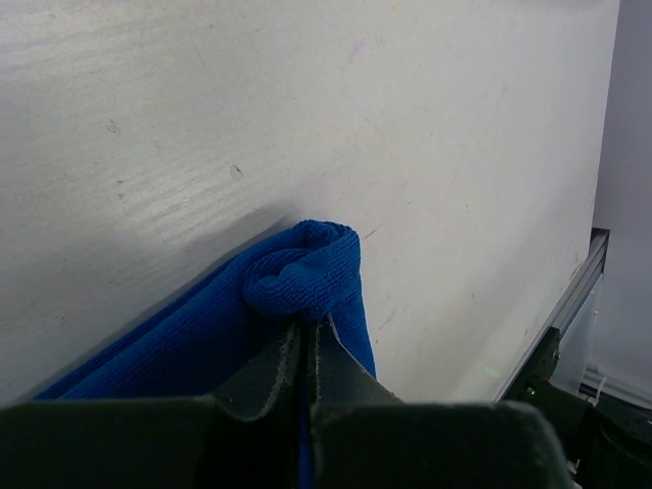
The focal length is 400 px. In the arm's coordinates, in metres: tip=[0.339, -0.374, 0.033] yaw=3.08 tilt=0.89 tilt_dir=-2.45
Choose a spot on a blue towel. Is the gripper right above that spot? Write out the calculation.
Blue towel: at (307, 273)
Where the gripper would land: (275, 295)
Gap right in the image ~ -0.008 m (as if seen from straight overhead; perspective puts the point's pixel right of the landing spot)
Gap up in the image ~ 0.020 m
Image right, in the arm's axes = (cos(yaw), sin(yaw)) = (cos(3.08), sin(3.08)) = (-0.998, 0.062)
Image up, in the arm's axes = (-sin(yaw), cos(yaw)) = (-0.062, -0.998)
Move = gap right * image right + gap up * image up = -0.008 * (-0.998, 0.062) + 0.020 * (-0.062, -0.998) = (0.007, -0.020) m
Target = tip + move = (0.339, -0.374) + (0.007, -0.020) = (0.346, -0.394) m
Distance to move = sqrt(0.007**2 + (-0.020)**2) = 0.021 m
Lined up (within 0.02 m)? 0.021 >= 0.02, so no
